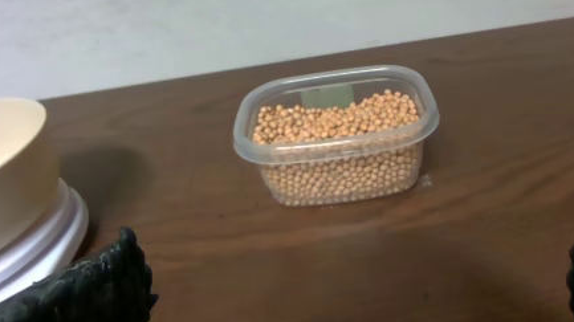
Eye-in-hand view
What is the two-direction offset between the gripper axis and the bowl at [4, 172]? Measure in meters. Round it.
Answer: Shift 0.22 m to the left and 0.07 m down.
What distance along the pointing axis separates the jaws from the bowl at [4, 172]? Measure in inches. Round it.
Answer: The bowl at [4, 172] is 6 in ahead.
